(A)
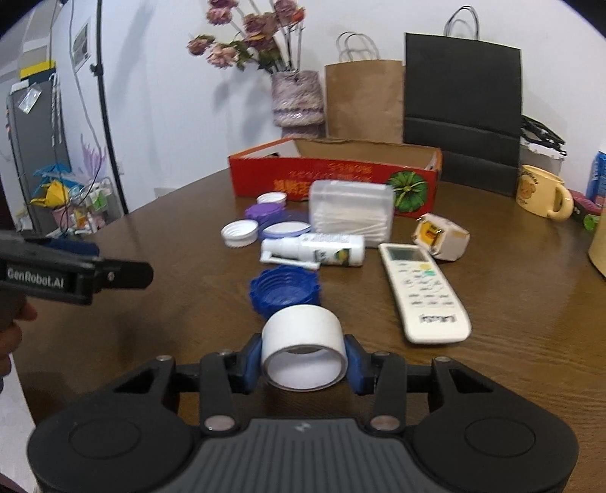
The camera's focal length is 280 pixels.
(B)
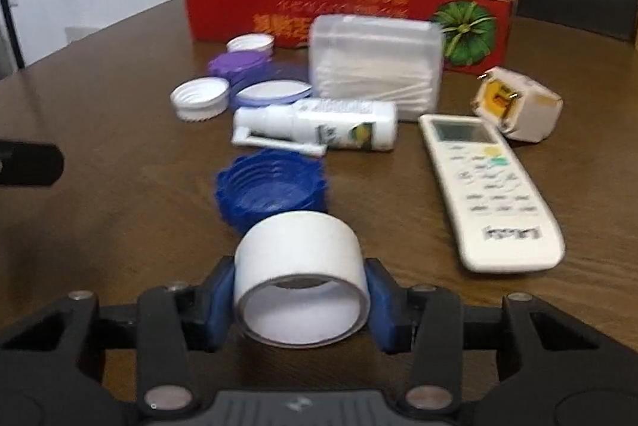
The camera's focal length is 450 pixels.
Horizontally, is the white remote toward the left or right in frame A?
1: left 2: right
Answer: 2
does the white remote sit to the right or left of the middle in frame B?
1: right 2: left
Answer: 1
